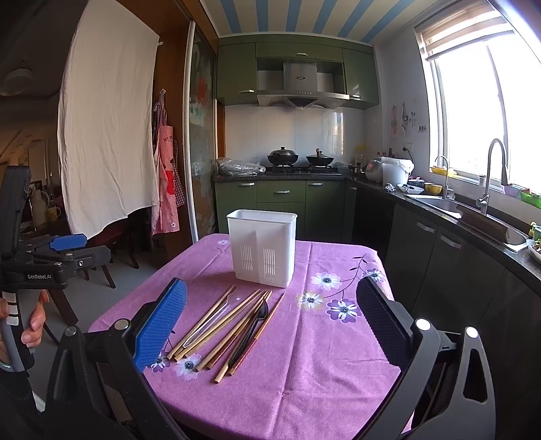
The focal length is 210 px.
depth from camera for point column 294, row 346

0.30m.

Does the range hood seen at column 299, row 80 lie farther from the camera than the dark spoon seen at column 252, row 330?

Yep.

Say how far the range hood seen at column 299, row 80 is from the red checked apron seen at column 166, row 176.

1.67m.

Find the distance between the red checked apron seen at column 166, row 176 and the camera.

1.30m.

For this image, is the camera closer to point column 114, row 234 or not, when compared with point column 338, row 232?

Yep.

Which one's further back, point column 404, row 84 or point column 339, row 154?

Point column 339, row 154.

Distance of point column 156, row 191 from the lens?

1.29m.

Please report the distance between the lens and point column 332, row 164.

2.38m.

